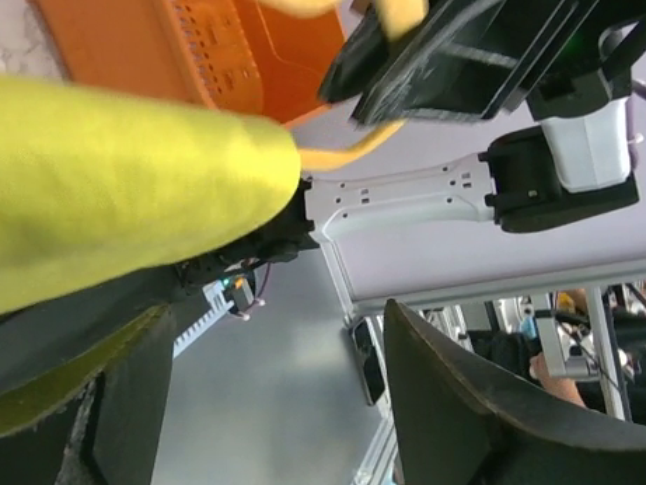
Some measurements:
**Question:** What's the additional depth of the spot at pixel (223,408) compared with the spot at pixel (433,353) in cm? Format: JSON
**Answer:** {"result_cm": 54.6}

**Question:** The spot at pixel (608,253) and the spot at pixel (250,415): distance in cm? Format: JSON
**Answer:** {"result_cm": 56.6}

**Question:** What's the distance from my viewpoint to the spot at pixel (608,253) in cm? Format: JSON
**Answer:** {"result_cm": 82.9}

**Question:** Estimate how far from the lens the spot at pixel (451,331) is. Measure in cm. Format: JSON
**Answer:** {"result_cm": 145.3}

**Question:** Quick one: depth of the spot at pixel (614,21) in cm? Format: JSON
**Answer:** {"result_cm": 28.6}

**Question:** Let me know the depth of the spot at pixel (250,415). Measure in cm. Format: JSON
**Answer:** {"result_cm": 69.3}

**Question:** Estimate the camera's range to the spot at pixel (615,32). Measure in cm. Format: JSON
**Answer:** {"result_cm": 30.4}

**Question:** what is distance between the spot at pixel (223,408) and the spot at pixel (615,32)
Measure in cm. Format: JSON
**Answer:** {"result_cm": 54.1}

